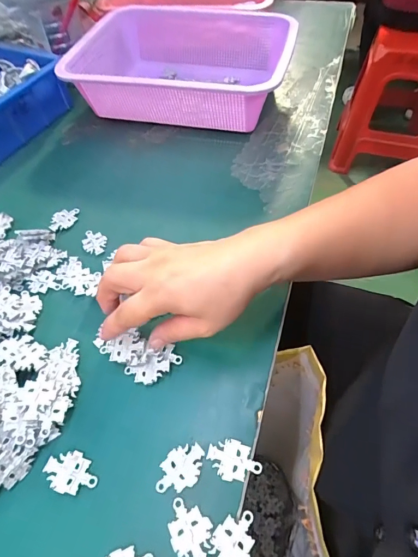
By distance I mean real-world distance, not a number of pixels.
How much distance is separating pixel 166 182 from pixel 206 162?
59 millimetres

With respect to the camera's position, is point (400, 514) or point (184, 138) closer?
point (400, 514)

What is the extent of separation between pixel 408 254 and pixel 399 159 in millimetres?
1409

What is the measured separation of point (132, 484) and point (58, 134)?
459mm

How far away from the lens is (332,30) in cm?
66.3

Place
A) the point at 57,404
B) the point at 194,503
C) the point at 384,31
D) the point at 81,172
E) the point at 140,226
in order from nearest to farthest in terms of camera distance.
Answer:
1. the point at 194,503
2. the point at 57,404
3. the point at 140,226
4. the point at 81,172
5. the point at 384,31

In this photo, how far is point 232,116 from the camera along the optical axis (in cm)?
44.2

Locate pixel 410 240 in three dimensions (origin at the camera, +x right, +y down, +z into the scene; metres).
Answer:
(0.169, -0.033, 0.294)

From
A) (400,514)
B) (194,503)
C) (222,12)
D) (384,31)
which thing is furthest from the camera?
(384,31)

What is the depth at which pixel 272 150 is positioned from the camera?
449 millimetres

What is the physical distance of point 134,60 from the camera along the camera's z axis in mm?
581

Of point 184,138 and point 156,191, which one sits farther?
point 184,138

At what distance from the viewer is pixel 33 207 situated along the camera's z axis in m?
0.416

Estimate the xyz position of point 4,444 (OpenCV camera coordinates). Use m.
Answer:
(-0.144, 0.116, 0.258)

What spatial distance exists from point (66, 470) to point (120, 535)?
2.26 inches

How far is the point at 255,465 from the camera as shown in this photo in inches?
10.13

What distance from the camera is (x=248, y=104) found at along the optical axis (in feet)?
1.349

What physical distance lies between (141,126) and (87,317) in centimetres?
30.4

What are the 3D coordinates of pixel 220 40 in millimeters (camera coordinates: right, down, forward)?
(17, -372, 525)

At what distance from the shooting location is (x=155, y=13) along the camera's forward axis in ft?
1.691

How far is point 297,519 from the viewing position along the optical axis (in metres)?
0.644

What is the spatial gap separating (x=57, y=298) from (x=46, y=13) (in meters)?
0.467

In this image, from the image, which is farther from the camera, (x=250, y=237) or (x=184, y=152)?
(x=184, y=152)
